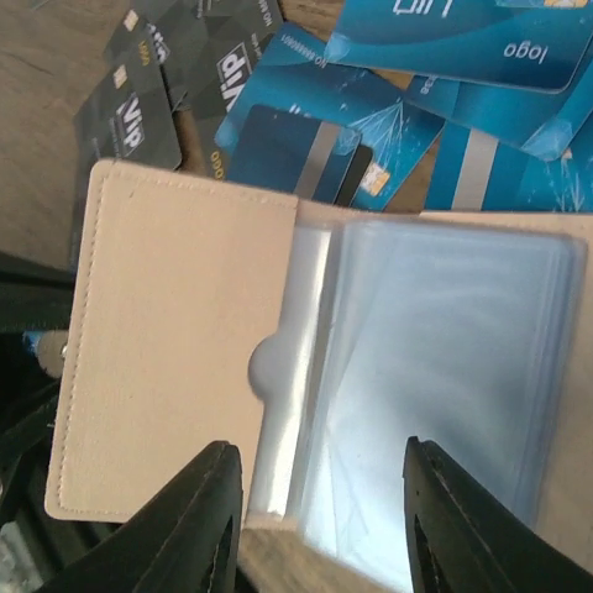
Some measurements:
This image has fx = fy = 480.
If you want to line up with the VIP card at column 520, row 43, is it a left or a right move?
Right
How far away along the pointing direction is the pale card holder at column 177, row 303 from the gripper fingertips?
Approximately 51 millimetres
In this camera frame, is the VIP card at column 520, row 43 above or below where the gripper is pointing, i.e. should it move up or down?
Up
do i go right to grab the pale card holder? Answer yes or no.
No
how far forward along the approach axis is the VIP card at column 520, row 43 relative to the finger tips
Approximately 79 millimetres
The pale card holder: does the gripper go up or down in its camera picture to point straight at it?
Up
